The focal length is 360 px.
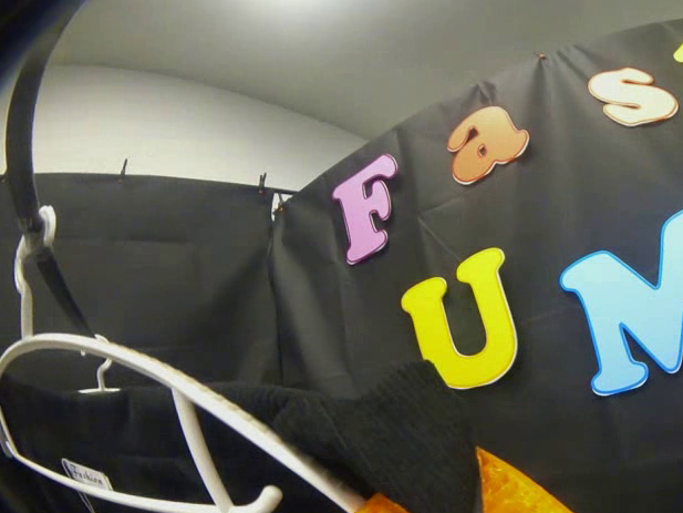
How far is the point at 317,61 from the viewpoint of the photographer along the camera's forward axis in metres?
2.54

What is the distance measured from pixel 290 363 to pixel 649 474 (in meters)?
1.06

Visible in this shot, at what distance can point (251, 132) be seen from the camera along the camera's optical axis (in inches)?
121.31

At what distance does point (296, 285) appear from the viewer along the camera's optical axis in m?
1.25

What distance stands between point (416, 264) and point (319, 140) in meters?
2.84

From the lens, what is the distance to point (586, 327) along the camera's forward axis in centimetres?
49.8

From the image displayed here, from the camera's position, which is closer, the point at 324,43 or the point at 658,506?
the point at 658,506

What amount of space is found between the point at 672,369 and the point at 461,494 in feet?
1.83

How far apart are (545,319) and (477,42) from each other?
2448 millimetres

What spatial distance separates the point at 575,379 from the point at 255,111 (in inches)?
137.43

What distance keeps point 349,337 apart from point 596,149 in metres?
0.84

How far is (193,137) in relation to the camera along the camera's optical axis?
2.70 meters

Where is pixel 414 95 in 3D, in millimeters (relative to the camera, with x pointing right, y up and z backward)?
(489, 1541, -2671)

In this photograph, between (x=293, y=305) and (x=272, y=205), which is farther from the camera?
(x=272, y=205)

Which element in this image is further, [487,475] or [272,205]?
[272,205]

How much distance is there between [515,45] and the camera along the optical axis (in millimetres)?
1920

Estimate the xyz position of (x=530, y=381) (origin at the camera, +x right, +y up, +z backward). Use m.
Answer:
(0.342, -0.266, -0.550)

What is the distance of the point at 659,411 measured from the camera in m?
0.34

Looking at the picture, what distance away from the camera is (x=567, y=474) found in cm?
42.0

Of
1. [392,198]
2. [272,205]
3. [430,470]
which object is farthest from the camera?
[272,205]

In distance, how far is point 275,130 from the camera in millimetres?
3203

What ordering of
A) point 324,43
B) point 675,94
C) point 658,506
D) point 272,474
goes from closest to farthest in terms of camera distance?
1. point 272,474
2. point 658,506
3. point 675,94
4. point 324,43

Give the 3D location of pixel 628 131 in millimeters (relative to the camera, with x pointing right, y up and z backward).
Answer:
(561, 336, -524)
